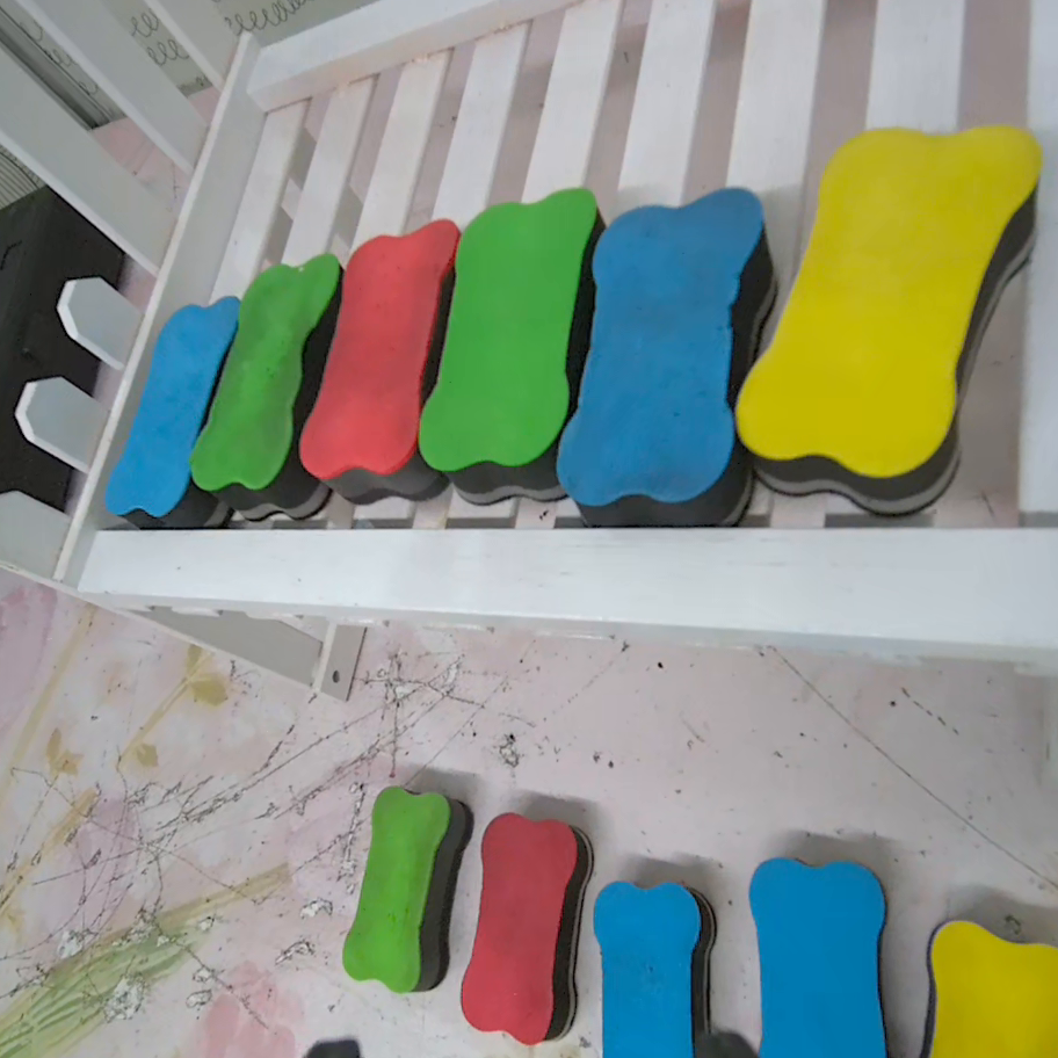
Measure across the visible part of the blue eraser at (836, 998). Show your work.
Actual span ~ 3.4 cm
Opposite edges: (762, 1003), (880, 996)
Span in pixels = sqrt((880 - 762)**2 + (1003 - 996)**2) = 118 px
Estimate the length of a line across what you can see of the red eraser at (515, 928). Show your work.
Actual span ~ 3.7 cm
Opposite edges: (477, 923), (575, 936)
Span in pixels = sqrt((575 - 477)**2 + (936 - 923)**2) = 99 px
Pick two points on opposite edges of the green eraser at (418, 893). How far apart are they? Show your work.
Actual span ~ 3.7 cm
Opposite edges: (362, 882), (450, 900)
Span in pixels = sqrt((450 - 362)**2 + (900 - 882)**2) = 90 px
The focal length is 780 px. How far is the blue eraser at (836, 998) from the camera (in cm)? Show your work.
Depth = focal length * actual span / span in pixels = 780 * 3.4 / 118 = 22.5 cm
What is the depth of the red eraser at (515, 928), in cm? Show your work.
Depth = focal length * actual span / span in pixels = 780 * 3.7 / 99 = 29.2 cm
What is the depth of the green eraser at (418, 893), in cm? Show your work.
Depth = focal length * actual span / span in pixels = 780 * 3.7 / 90 = 32.1 cm
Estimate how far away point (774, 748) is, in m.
0.28
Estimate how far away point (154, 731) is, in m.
0.42
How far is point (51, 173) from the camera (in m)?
0.24
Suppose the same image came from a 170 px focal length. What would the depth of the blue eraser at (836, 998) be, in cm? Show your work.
Depth = focal length * actual span / span in pixels = 170 * 3.4 / 118 = 4.9 cm
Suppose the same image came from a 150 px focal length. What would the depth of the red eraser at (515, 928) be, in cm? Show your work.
Depth = focal length * actual span / span in pixels = 150 * 3.7 / 99 = 5.6 cm
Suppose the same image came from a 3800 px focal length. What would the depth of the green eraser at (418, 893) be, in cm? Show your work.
Depth = focal length * actual span / span in pixels = 3800 * 3.7 / 90 = 156.2 cm
